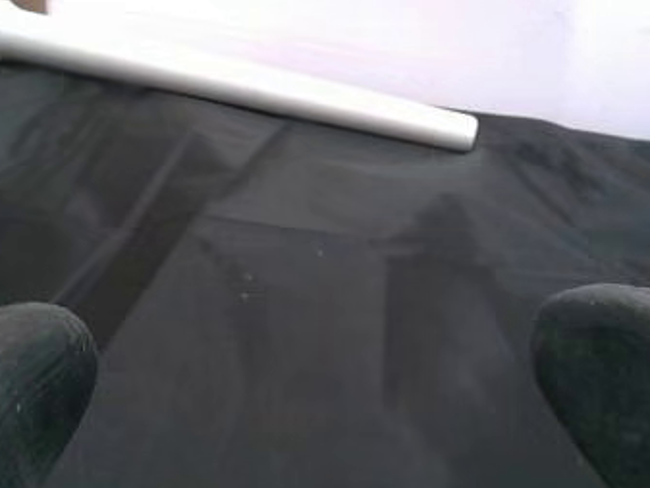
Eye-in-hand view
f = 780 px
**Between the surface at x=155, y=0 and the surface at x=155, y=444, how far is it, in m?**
Approximately 0.506 m.

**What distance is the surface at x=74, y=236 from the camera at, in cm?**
Approximately 32.1 cm.

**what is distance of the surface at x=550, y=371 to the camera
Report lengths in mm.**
Approximately 103 mm.

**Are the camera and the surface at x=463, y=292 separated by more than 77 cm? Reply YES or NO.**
NO.

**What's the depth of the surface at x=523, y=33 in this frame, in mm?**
Approximately 623 mm.

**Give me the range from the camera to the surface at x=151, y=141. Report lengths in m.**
Approximately 0.453 m.

